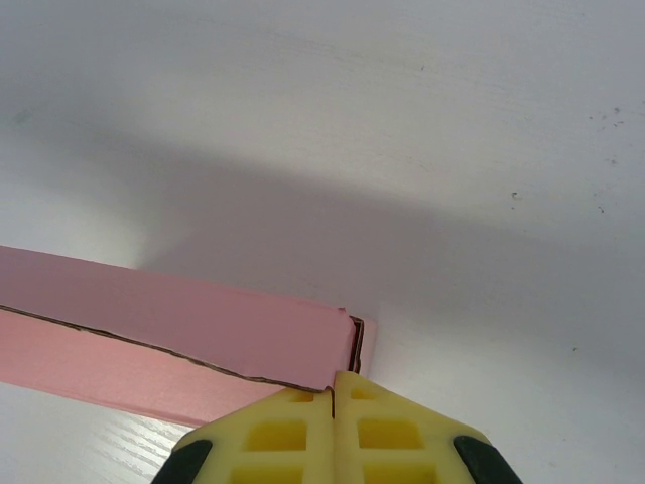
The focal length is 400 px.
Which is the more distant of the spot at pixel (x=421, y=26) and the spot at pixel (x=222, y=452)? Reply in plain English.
The spot at pixel (x=421, y=26), I'd say.

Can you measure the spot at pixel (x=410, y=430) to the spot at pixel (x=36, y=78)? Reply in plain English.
It's about 343 mm.

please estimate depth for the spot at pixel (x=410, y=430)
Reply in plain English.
The camera is 70 mm from the spot at pixel (x=410, y=430).

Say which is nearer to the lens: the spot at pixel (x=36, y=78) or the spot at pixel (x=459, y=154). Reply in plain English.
It's the spot at pixel (x=459, y=154).

